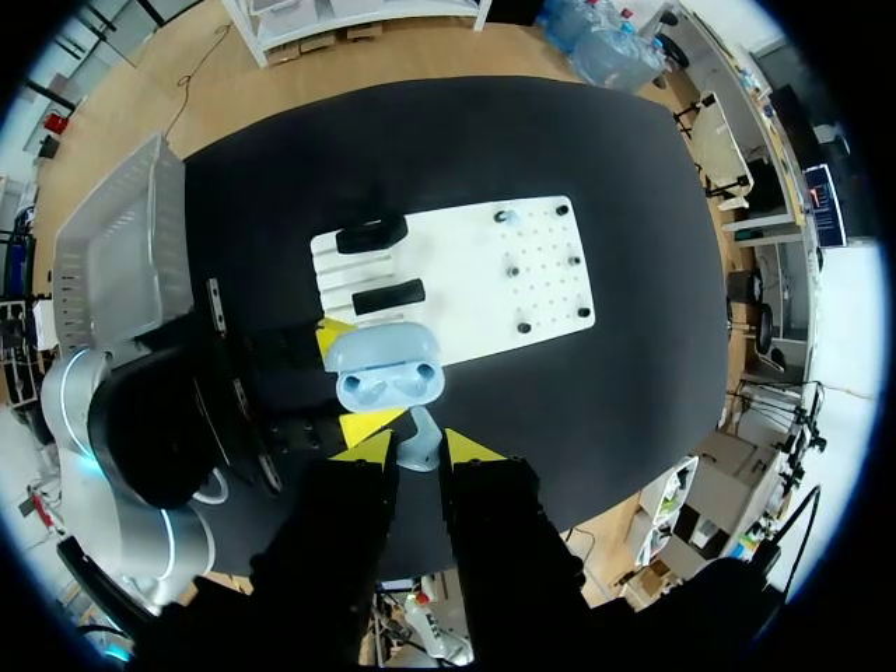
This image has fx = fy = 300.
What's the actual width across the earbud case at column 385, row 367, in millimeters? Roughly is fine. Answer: Roughly 44 millimetres
